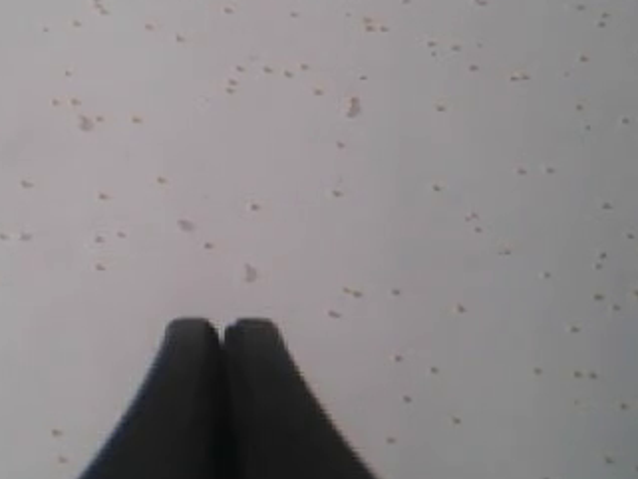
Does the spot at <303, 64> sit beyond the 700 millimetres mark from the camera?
no
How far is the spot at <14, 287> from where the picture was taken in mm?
275 millimetres
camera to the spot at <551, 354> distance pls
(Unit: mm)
300 millimetres
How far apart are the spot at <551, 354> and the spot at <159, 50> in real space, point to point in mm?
145 millimetres
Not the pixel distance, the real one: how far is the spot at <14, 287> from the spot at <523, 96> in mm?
162 millimetres
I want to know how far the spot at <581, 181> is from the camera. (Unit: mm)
306 millimetres
